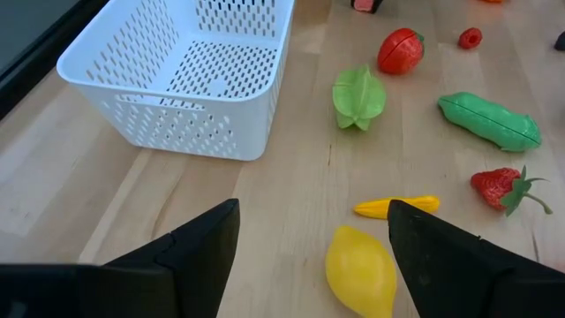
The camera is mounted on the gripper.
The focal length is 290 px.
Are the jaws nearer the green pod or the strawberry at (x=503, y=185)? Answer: the strawberry
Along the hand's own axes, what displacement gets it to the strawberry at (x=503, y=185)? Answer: right: 15.9 cm, down: 3.7 cm, forward: 10.3 cm
